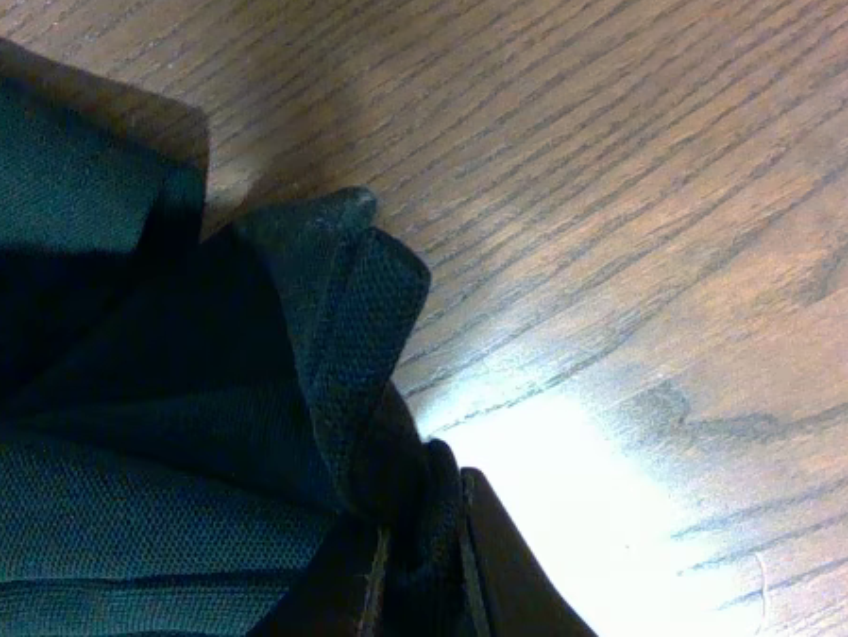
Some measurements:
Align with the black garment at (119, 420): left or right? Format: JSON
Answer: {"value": "left"}
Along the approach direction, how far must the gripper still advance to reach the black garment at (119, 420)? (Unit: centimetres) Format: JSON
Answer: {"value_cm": 4}
